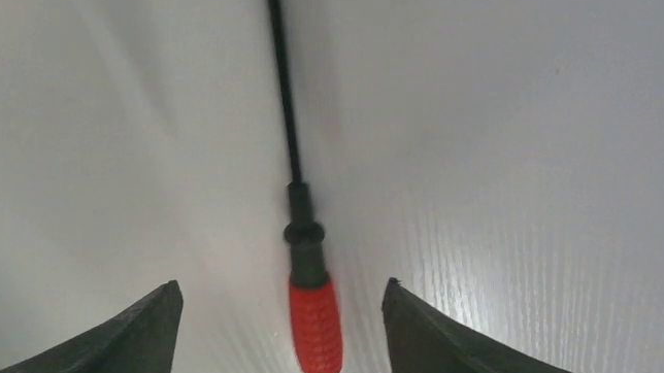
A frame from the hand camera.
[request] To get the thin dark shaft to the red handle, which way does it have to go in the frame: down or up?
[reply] down
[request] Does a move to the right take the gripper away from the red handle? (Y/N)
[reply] N
